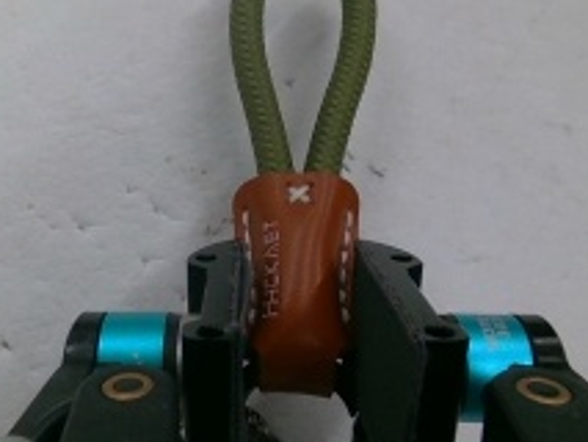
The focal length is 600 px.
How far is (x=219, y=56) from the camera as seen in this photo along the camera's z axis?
144mm

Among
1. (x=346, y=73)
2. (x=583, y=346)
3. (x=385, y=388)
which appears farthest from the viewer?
(x=583, y=346)

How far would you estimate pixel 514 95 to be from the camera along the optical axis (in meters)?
0.158

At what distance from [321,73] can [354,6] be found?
0.037 metres

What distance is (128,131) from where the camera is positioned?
0.434 feet

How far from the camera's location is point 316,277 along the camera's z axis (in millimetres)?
91

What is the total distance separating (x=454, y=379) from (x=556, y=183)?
0.307ft

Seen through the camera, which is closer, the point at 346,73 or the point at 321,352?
the point at 321,352

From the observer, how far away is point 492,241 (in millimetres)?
143

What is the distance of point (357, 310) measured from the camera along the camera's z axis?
0.094 meters

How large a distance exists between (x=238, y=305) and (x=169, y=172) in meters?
0.057

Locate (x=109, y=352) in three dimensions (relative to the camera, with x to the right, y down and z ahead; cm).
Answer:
(-2.5, 1.8, 7.9)

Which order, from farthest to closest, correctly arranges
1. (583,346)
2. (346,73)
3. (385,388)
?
(583,346), (346,73), (385,388)

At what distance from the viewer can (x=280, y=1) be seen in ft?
0.500

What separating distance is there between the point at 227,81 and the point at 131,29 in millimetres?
26

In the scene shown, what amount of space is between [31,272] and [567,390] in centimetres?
9.7

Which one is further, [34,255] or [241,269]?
[34,255]

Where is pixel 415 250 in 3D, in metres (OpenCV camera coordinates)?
(0.027, 0.007, 0.138)

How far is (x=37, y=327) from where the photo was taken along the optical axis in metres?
0.114

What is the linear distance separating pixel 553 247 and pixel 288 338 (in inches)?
3.35

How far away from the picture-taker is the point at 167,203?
12.9 centimetres

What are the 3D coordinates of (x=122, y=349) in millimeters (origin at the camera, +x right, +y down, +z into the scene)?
(-23, 17, 79)

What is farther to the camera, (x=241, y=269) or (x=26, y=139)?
(x=26, y=139)
